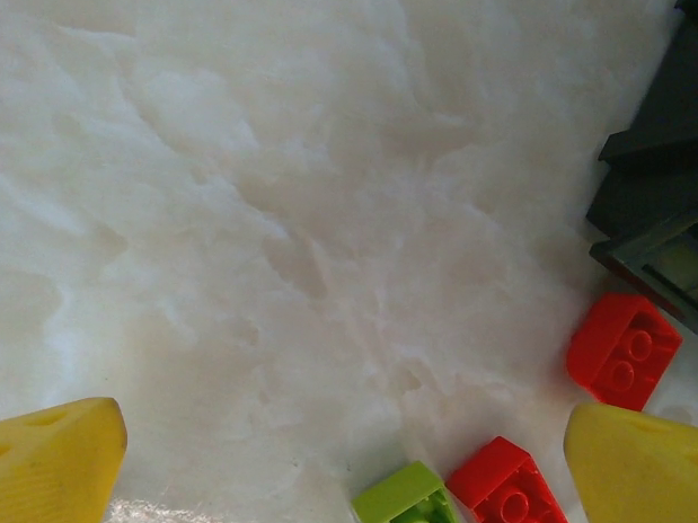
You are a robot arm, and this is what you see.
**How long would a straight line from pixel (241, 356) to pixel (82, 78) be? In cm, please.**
approx. 10.6 cm

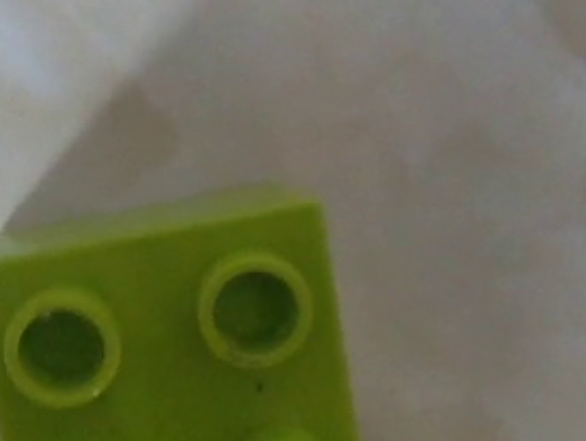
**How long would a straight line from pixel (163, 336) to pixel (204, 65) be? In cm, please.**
approx. 3.1 cm

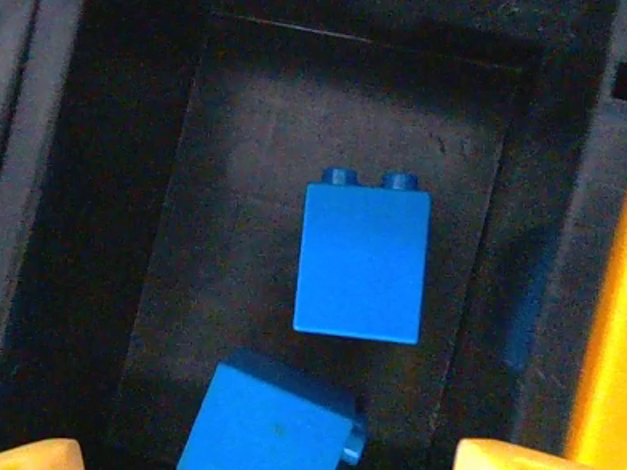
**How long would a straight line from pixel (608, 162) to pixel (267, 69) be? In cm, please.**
approx. 11.4 cm

